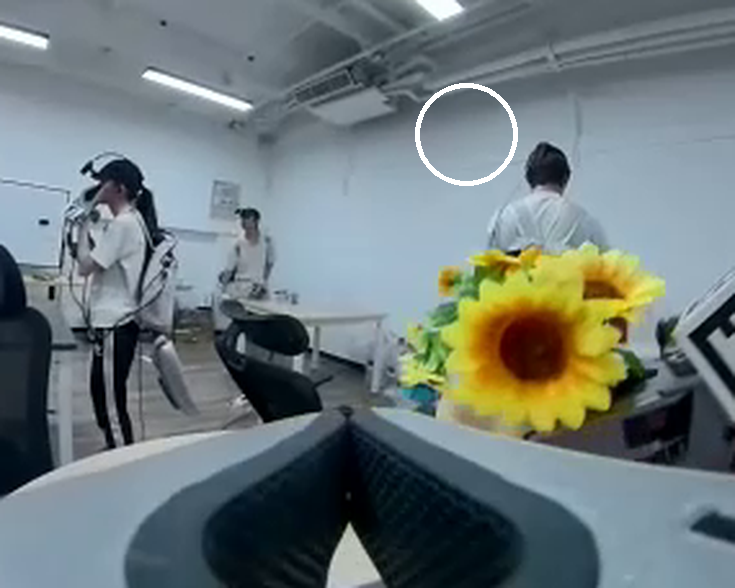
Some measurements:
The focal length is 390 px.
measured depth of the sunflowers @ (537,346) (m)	0.2
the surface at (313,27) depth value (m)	3.4
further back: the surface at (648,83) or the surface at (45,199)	surface at (45,199)
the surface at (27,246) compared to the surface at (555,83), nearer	surface at (555,83)
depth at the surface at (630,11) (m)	2.5
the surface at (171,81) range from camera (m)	3.3
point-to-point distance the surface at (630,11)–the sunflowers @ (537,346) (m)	3.9
